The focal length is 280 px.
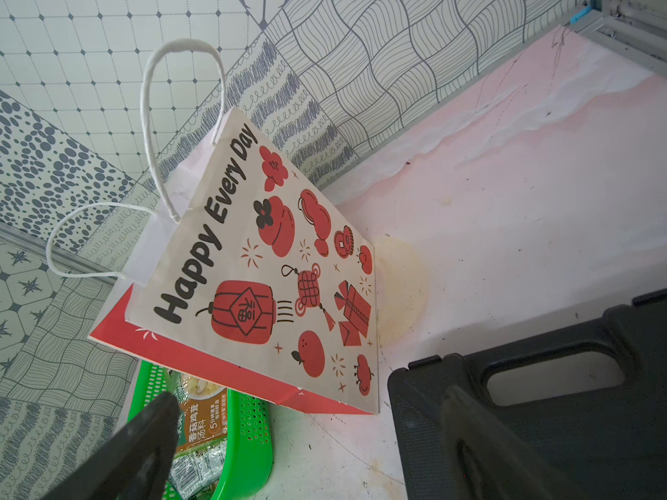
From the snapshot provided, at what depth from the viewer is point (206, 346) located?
0.182 m

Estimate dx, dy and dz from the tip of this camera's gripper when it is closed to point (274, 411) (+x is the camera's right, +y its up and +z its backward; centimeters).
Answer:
(-7.7, -16.7, -30.3)

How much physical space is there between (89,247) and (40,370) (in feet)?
0.984

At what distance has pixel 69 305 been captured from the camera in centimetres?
70.8

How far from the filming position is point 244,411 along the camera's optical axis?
342mm

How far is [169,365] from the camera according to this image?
0.736 feet

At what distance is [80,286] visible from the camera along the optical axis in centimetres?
74.7

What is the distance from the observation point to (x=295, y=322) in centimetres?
25.2

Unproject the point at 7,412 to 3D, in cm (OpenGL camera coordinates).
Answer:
(-71.3, -33.1, -54.6)

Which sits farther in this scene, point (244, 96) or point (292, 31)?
point (244, 96)

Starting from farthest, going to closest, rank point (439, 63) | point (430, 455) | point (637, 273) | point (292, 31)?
point (439, 63), point (292, 31), point (637, 273), point (430, 455)

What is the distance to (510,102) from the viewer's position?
40.8 cm

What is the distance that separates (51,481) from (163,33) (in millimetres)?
887

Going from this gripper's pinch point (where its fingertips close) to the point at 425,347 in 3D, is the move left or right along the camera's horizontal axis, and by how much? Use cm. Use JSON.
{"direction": "right", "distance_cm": 10.8}

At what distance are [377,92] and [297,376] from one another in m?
0.454

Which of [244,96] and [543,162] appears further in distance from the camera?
[244,96]

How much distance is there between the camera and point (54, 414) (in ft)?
1.994

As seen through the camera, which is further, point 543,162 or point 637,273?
point 543,162

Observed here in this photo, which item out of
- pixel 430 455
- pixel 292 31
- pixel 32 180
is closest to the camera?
pixel 430 455

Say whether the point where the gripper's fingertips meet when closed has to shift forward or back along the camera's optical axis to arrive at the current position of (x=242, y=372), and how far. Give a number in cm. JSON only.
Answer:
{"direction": "forward", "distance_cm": 12.9}

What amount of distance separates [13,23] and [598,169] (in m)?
0.782

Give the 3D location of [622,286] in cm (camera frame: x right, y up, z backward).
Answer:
(23.3, -2.8, -25.3)

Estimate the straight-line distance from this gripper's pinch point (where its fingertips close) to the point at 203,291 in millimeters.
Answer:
123

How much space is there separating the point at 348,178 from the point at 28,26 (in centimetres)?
55.2

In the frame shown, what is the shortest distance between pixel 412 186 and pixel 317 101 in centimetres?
22.3

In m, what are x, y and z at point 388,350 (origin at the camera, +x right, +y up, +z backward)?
(0.063, -0.110, -0.343)

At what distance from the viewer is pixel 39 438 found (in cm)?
57.3
